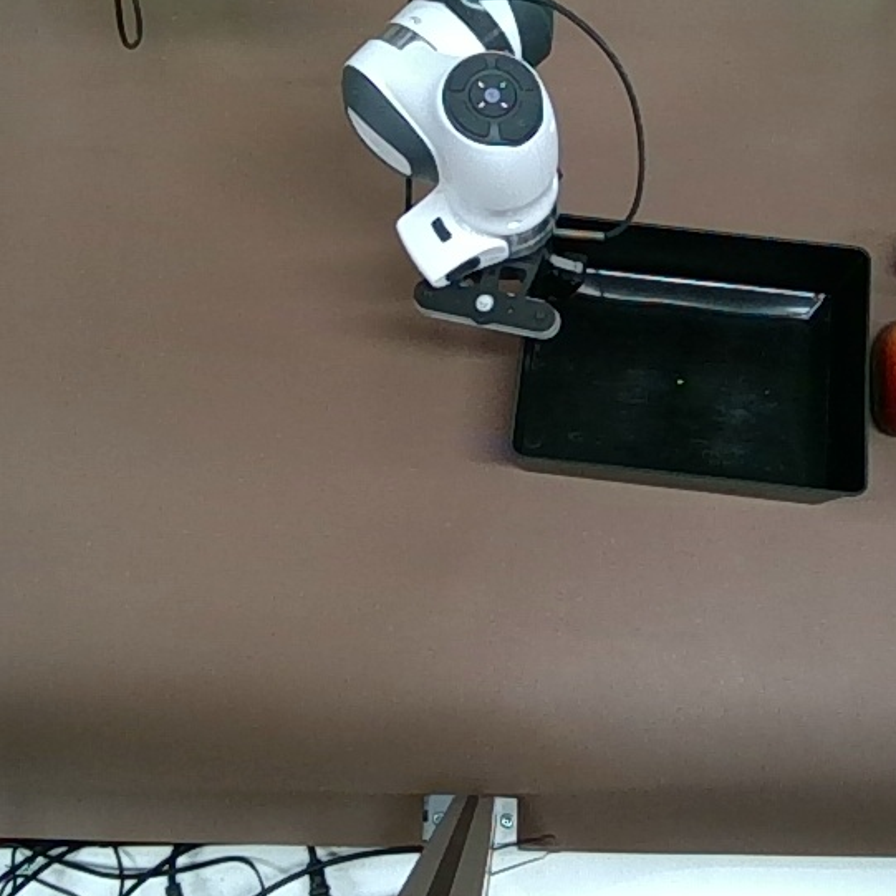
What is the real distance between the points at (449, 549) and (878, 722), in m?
0.424
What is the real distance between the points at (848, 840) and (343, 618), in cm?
49.6
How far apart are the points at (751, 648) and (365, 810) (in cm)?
38.2
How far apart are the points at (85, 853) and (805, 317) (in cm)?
85.1
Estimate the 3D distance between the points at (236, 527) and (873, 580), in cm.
61.4
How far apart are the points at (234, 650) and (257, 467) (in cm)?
17.3
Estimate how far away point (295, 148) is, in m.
1.180
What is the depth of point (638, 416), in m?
1.088
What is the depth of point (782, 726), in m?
0.990
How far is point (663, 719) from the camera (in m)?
0.994
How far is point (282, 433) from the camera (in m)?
1.076
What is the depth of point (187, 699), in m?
0.997
